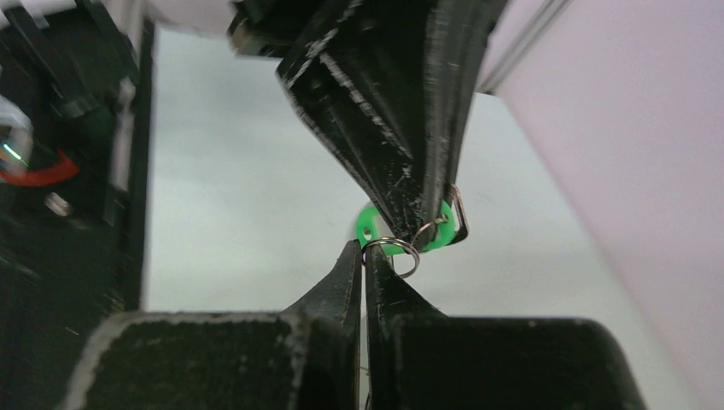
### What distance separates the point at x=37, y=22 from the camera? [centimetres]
Around 25.8 centimetres

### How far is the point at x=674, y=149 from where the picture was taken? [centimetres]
Around 56.5 centimetres

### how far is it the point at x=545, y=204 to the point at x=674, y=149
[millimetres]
Around 206 millimetres

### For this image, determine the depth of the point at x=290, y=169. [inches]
Around 18.7 inches

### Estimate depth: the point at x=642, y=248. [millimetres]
Around 602 millimetres

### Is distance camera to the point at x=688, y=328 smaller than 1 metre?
Yes

